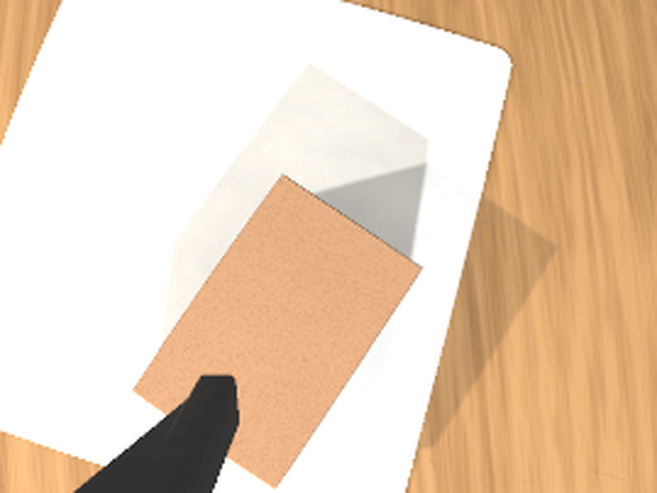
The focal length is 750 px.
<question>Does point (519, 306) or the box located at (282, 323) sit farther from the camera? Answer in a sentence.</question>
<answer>Point (519, 306) is the more distant one.</answer>
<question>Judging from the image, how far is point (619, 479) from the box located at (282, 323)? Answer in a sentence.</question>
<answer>That's roughly 8.0 inches.</answer>
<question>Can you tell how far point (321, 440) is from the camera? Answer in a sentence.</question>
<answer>It's roughly 14.3 inches from the lens.</answer>
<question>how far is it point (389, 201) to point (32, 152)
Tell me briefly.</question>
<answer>About 7.7 inches, straight-line.</answer>
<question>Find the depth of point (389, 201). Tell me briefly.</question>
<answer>15.3 inches from the camera.</answer>
